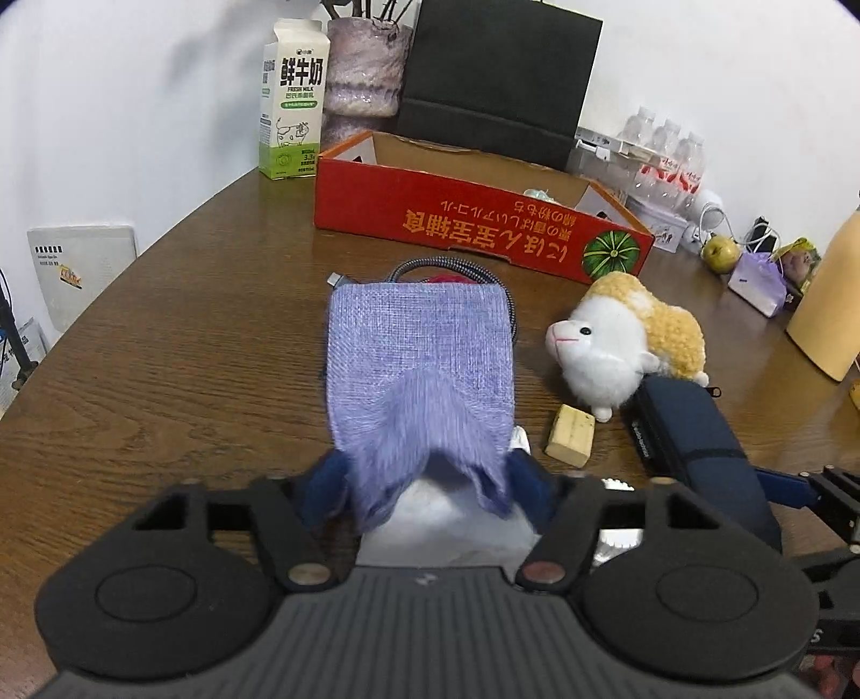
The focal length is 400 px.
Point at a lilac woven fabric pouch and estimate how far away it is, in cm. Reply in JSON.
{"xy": [419, 370], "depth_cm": 18.5}
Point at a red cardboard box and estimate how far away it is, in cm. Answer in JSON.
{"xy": [380, 185], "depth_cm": 32.1}
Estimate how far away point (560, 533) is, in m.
0.073
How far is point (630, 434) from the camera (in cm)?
21.2
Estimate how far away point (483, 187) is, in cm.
31.5
